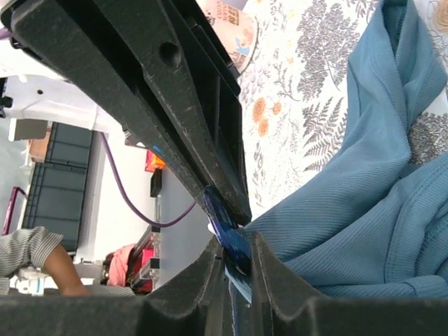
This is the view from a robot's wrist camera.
Q1. Depth reading at the garment near x=374, y=228 (inches)?
A1. 8

Q2. Give me the side offset to the garment near x=374, y=228, measured from the fingertips. Use inches.
A2. 3 to the right

